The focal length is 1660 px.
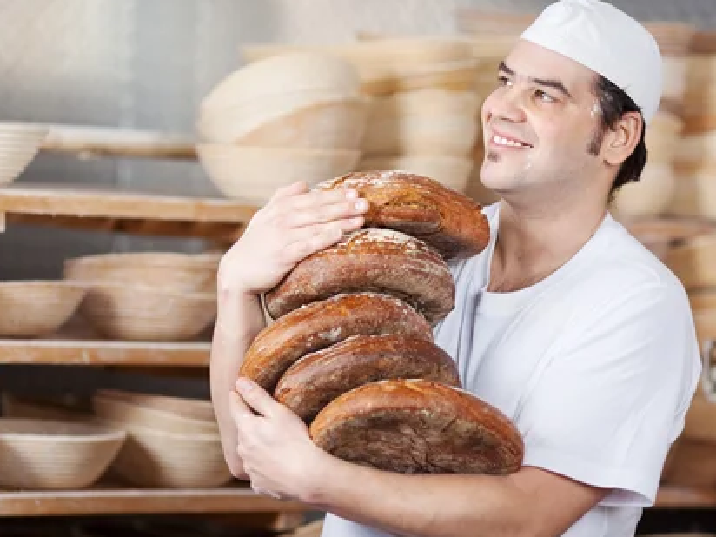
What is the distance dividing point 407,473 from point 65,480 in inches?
65.0

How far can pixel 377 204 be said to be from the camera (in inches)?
86.6

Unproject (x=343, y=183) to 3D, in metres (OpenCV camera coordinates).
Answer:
(-0.02, -0.11, 2.24)

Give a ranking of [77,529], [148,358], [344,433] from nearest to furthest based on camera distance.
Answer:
[344,433], [148,358], [77,529]

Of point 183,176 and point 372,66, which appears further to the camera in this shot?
point 183,176

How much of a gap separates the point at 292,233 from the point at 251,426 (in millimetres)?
264

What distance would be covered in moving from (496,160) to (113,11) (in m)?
2.59

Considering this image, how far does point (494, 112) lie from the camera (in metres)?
2.37

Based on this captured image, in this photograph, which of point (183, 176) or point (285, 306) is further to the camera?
point (183, 176)

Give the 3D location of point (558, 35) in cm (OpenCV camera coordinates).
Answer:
(29, -33, 236)

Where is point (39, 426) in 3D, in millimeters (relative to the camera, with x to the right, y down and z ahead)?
(-773, 384, 4062)

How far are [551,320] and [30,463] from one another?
1.67 meters

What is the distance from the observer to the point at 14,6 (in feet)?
14.9

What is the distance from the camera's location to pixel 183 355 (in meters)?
3.76

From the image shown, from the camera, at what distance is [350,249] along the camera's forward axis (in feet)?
7.08

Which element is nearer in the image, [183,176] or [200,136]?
[200,136]

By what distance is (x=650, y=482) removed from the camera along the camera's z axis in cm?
228

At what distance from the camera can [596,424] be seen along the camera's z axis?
2.25 meters

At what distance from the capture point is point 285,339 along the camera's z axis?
6.95ft

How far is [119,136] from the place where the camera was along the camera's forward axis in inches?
156

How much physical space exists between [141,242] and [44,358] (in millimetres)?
1241

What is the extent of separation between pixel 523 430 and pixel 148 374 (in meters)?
2.56

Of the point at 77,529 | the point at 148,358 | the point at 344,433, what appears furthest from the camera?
the point at 77,529
